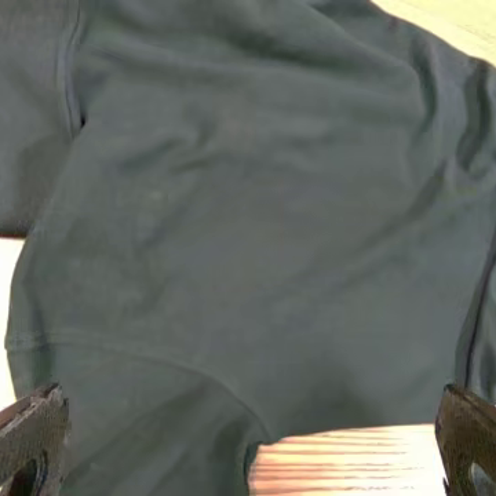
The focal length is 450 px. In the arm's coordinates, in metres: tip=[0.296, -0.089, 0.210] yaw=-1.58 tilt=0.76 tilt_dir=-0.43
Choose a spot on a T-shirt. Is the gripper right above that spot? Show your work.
T-shirt: pixel (303, 254)
Spot straight below the gripper: (135, 366)
Offset right in the picture ≈ 0.126 m
Offset up in the picture ≈ 0.087 m
Picture right, in the arm's axes = (cos(yaw), sin(yaw)) = (cos(-1.58), sin(-1.58)) = (-0.009, -1.000)
Picture up, in the arm's axes = (-sin(yaw), cos(yaw)) = (1.000, -0.009)
Move = offset right · picture right + offset up · picture up = 0.126 · (-0.009, -1.000) + 0.087 · (1.000, -0.009) = (0.086, -0.127) m
New position = tip + move = (0.296, -0.089) + (0.086, -0.127) = (0.382, -0.216) m
Length of the move = √(0.086² + (-0.127)²) = 0.153 m
Lined up (within 0.02 m)? 0.153 ≥ 0.02, so no
